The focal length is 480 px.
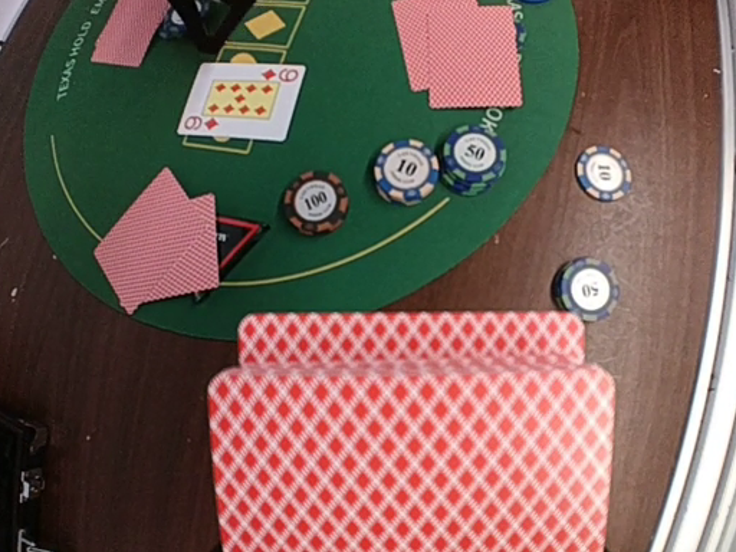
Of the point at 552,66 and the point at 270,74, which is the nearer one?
the point at 552,66

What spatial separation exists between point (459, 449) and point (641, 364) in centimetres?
26.8

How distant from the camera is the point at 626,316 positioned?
0.924 ft

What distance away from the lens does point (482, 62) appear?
313mm

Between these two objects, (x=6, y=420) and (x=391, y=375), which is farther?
(x=6, y=420)

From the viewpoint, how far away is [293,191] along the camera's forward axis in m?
0.30

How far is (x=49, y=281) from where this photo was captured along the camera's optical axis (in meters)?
0.33

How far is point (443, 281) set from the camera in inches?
11.77

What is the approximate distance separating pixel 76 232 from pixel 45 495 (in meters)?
0.21

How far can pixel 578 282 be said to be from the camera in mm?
280

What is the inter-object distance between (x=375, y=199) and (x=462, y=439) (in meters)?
0.25

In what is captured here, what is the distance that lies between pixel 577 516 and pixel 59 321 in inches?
14.98

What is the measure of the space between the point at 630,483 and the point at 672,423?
0.05m

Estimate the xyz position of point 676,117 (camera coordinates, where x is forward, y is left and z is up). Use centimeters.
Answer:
(29.9, -22.8, 12.4)

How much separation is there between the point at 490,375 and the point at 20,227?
0.43 m

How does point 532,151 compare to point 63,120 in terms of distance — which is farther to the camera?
point 63,120

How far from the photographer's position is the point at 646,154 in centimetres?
29.7

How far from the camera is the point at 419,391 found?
6.8 cm

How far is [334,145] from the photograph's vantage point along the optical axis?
0.32m

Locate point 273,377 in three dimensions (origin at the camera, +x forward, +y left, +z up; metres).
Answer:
(0.071, 0.014, -0.015)

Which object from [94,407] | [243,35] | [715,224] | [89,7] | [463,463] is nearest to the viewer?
[463,463]

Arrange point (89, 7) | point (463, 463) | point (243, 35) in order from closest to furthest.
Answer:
point (463, 463) → point (243, 35) → point (89, 7)

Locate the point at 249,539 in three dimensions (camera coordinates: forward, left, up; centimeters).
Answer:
(6.8, 2.0, -4.2)
